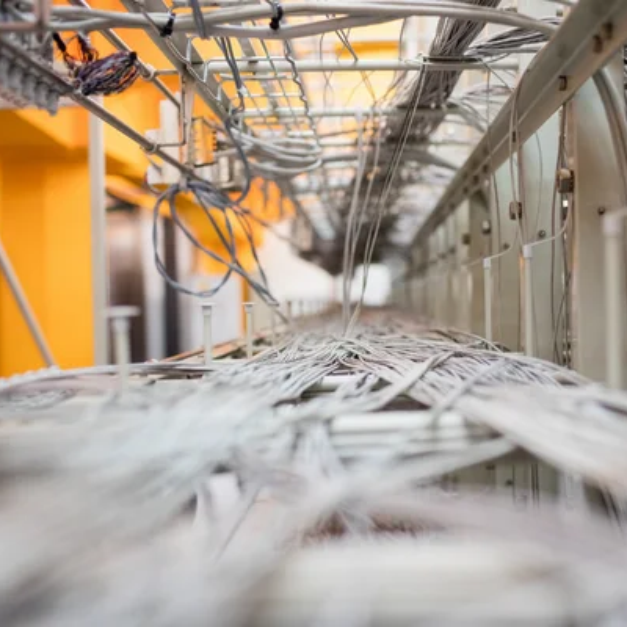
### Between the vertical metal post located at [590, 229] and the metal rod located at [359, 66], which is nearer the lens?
The vertical metal post.

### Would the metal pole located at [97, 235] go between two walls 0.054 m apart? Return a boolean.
True

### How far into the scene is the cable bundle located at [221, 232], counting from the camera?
Approx. 2.0 m.

